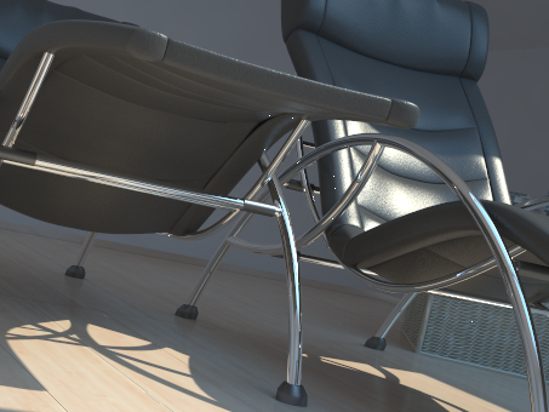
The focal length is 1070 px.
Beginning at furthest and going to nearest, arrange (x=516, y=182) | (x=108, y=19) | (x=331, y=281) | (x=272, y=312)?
1. (x=331, y=281)
2. (x=516, y=182)
3. (x=272, y=312)
4. (x=108, y=19)

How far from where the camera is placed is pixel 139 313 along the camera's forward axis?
340 cm

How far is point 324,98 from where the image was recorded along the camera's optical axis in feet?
6.70

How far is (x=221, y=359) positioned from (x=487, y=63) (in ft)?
12.0

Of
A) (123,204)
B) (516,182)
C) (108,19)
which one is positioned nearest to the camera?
(123,204)

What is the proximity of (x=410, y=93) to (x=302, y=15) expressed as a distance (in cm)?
44

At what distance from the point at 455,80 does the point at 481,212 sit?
1.35 meters

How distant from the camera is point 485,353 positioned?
4.08 meters

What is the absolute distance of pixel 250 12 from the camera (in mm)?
5909

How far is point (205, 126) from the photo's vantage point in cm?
259

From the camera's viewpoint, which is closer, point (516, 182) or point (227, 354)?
point (227, 354)

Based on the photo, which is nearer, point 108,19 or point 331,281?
point 108,19

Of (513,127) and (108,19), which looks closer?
(108,19)

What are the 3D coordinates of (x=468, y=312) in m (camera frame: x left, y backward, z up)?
(-0.72, -4.07, -0.40)

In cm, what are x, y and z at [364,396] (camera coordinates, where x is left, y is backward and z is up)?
(-23, -280, -49)

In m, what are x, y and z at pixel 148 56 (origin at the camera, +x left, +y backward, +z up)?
(0.22, -1.87, 0.26)

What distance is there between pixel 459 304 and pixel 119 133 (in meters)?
1.92

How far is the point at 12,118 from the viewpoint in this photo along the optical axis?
2.53 metres

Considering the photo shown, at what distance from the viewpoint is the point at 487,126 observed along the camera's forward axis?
3.51 metres

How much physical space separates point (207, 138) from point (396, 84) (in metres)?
1.01

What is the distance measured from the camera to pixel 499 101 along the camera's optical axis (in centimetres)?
590

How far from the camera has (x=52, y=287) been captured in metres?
3.53

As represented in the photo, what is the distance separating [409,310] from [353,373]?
1.56 metres
